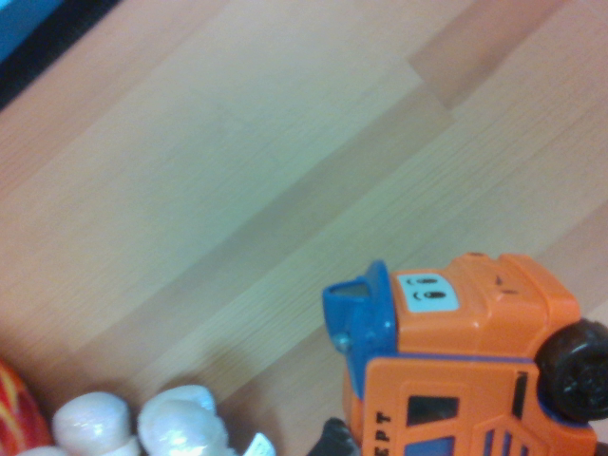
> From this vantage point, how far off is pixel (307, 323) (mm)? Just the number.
331
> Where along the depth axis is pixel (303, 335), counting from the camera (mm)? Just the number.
331
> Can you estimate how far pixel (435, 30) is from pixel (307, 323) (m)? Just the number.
0.183
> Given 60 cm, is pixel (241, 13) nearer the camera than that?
Yes.
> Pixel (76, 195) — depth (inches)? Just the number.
13.0
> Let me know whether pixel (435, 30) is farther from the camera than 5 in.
Yes.
